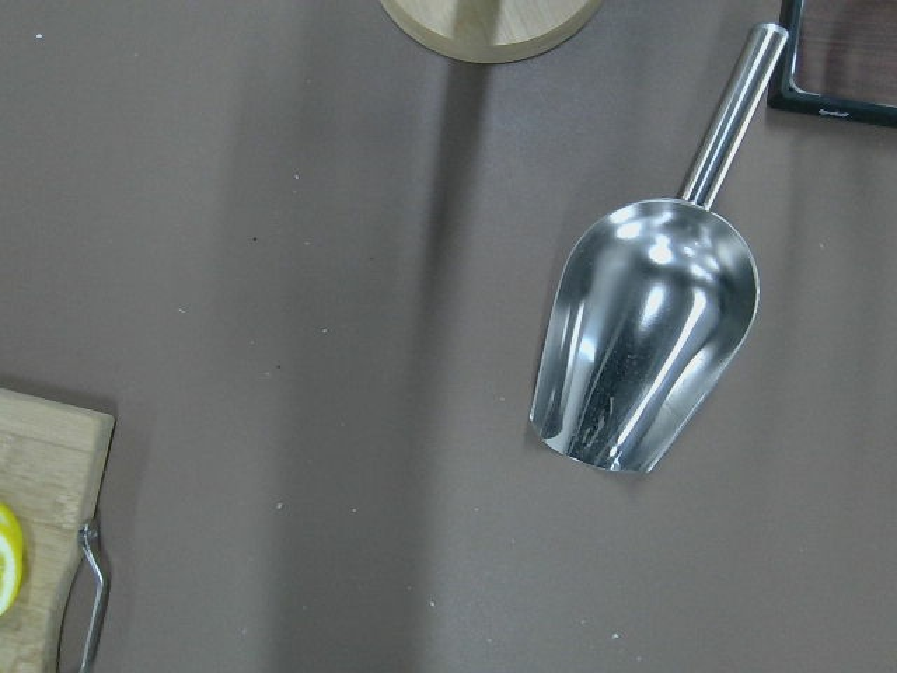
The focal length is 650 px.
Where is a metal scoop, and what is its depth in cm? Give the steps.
Position in the image: (655, 302)
Endpoints: (622, 208), (757, 298)
Span in the image = √((757 - 622)² + (298 - 208)²) = 162 px
Real span ≈ 8.4 cm
Distance from the camera = focal length × real span / span in the image = 650 × 8.4 / 162 = 33.7 cm
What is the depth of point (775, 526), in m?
0.36
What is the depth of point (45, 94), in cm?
39.1
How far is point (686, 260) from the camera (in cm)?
34.1
